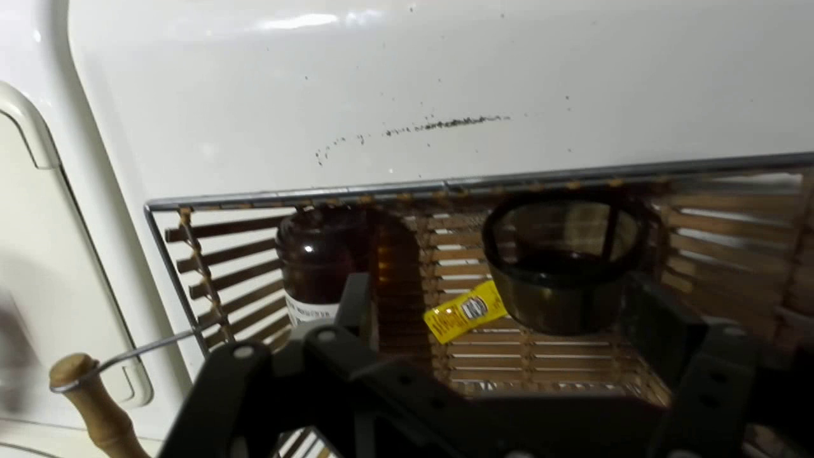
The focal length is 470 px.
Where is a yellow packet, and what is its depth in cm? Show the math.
Location: (467, 311)
Edges: (456, 296), (472, 329)
Apparent size = √((472 - 456)² + (329 - 296)²) = 37 px
Real size ≈ 3.2 cm
Distance = focal length × real size / apparent size = 470 × 3.2 / 37 = 40.6 cm
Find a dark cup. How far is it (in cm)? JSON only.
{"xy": [563, 285], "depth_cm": 25.3}
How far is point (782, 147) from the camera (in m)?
0.272
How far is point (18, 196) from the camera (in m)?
0.384
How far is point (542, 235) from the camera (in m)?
0.335
